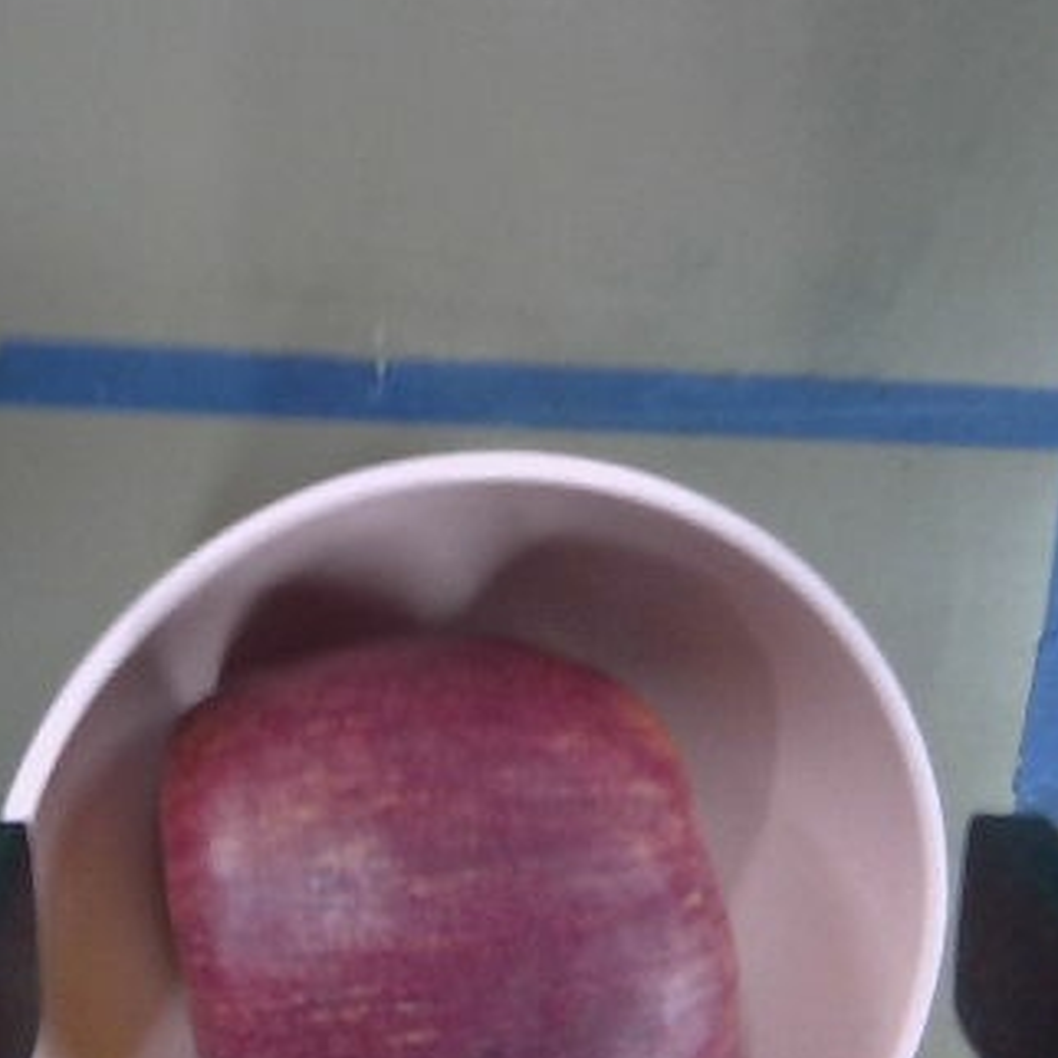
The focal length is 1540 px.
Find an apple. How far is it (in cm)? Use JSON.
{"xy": [455, 941], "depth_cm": 17.8}
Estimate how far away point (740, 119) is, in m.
0.23
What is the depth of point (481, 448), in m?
0.23
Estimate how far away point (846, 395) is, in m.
0.24
